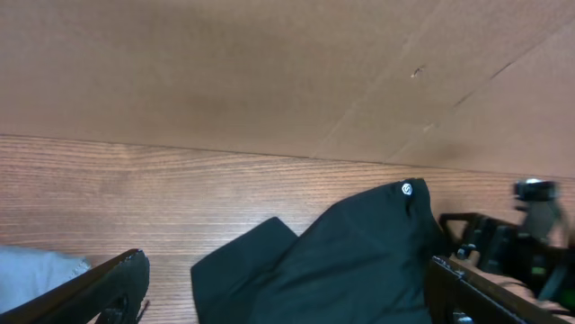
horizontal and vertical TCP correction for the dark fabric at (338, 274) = Right: 7.4 centimetres; down: 27.2 centimetres.
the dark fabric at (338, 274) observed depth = 43.9 centimetres.
